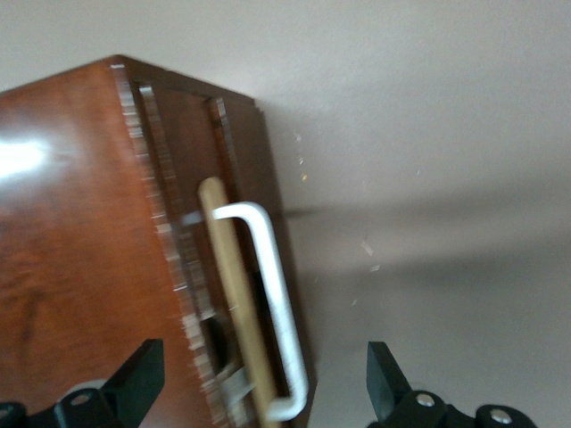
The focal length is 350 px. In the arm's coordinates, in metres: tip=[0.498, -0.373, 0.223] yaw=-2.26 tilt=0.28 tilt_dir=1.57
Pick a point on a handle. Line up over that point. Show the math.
Handle: pixel (284, 409)
Spot straight below the gripper: (324, 220)
Offset right in the picture ≈ -0.009 m
Offset up in the picture ≈ -0.098 m
Picture right, in the arm's axes = (cos(yaw), sin(yaw)) = (cos(-2.26), sin(-2.26)) = (-0.636, -0.772)
Picture up, in the arm's axes = (-sin(yaw), cos(yaw)) = (0.772, -0.636)
Move = offset right * picture right + offset up * picture up = -0.009 * (-0.636, -0.772) + (-0.098) * (0.772, -0.636) = (-0.070, 0.069) m
Target = tip + move = (0.498, -0.373) + (-0.070, 0.069) = (0.428, -0.304) m
Length of the move = sqrt((-0.070)^2 + 0.069^2) = 0.098 m
Lined up already (within 0.02 m)? 0.098 >= 0.02, so no
